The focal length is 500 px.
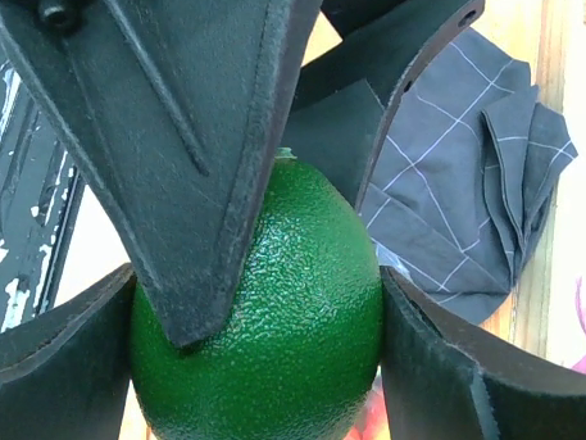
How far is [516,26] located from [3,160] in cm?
54.4

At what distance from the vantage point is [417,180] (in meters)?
0.44

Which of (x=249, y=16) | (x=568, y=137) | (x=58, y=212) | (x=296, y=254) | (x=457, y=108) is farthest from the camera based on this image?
(x=457, y=108)

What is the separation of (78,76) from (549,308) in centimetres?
43.3

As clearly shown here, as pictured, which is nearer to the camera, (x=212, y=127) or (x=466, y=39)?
(x=212, y=127)

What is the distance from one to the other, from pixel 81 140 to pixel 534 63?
1.882 ft

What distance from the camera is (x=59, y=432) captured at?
89mm

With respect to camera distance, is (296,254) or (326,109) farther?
(326,109)

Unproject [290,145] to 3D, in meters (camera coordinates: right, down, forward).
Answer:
(-0.001, -0.027, 0.178)

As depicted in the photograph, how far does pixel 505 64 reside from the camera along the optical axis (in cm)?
52.9

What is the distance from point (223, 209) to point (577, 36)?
547 millimetres

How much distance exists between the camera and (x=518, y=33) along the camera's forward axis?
562mm

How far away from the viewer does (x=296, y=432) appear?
0.362 feet

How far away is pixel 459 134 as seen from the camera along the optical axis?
1.539 ft

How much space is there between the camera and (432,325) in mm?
100

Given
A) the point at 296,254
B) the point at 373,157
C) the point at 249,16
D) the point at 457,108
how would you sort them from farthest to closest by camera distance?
the point at 457,108 > the point at 373,157 > the point at 296,254 > the point at 249,16

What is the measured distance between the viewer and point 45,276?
391mm

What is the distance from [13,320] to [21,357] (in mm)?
348

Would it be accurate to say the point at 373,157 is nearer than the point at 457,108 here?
Yes

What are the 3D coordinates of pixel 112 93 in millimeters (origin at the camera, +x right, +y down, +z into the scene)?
(-37, -26, 100)

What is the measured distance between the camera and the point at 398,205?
0.43 m

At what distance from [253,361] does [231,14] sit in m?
0.07

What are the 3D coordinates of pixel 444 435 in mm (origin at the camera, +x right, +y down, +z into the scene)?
(26, 37, 87)
